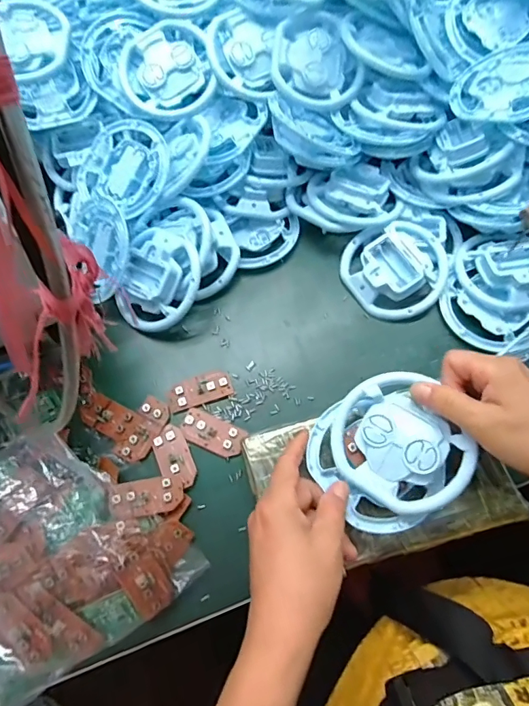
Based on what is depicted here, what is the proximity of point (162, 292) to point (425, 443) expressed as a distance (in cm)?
26.7

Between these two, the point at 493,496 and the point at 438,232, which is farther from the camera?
the point at 438,232

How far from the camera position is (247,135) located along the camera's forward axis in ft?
1.516

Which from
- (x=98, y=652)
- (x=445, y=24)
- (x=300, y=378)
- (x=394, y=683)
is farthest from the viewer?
(x=445, y=24)

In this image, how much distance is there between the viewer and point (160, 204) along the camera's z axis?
454mm

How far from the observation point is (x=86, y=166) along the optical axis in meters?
0.471

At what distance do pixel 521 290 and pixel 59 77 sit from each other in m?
0.515

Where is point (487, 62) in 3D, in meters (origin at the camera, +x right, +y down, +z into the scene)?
(0.224, -0.291, 0.441)

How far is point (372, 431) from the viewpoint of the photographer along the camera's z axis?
34.0cm

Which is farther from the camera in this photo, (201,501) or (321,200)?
(321,200)

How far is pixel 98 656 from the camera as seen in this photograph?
1.095 feet

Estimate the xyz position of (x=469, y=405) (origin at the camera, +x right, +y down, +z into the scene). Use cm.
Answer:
(14.3, 3.6, 30.6)

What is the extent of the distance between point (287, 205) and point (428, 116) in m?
0.175

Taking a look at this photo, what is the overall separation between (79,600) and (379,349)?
1.094 ft

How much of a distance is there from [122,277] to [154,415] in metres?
0.138

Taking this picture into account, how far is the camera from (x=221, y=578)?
357 millimetres

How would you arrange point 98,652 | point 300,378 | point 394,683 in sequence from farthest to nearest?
point 300,378 > point 98,652 > point 394,683

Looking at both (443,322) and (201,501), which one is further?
(443,322)

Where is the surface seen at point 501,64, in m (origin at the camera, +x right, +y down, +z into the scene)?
(0.234, -0.285, 0.434)

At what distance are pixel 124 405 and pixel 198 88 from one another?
34.2 cm

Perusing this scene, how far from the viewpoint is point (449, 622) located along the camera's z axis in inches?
12.24

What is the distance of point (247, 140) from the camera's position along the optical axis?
46.1cm

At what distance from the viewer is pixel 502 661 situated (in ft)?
0.927
